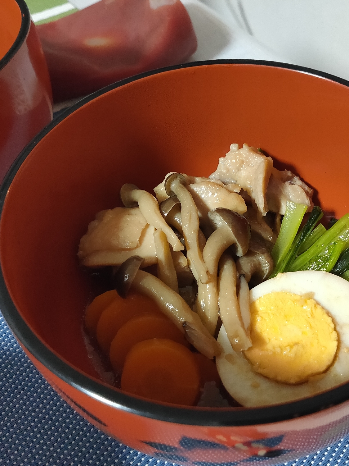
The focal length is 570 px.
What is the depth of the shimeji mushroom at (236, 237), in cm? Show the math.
Endpoints: (224, 207), (215, 276)
True size ≈ 2.1 cm
Apparent size = sqrt((224 - 215)^2 + (276 - 207)^2) = 70 px
Distance from the camera = focal length * true size / apparent size = 570 * 2.1 / 70 = 17.1 cm
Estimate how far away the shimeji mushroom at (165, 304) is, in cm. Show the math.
Endpoints: (120, 266), (213, 356)
True size ≈ 3.8 cm
Apparent size = sqrt((213 - 120)^2 + (356 - 266)^2) = 129 px
Distance from the camera = focal length * true size / apparent size = 570 * 3.8 / 129 = 16.8 cm
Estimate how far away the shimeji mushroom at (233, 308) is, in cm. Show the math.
Endpoints: (222, 254), (242, 350)
True size ≈ 2.8 cm
Apparent size = sqrt((242 - 222)^2 + (350 - 254)^2) = 98 px
Distance from the camera = focal length * true size / apparent size = 570 * 2.8 / 98 = 16.3 cm
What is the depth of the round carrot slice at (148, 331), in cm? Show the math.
Endpoints: (110, 361), (181, 332)
True size ≈ 2.2 cm
Apparent size = sqrt((181 - 110)^2 + (361 - 332)^2) = 77 px
Distance from the camera = focal length * true size / apparent size = 570 * 2.2 / 77 = 16.3 cm
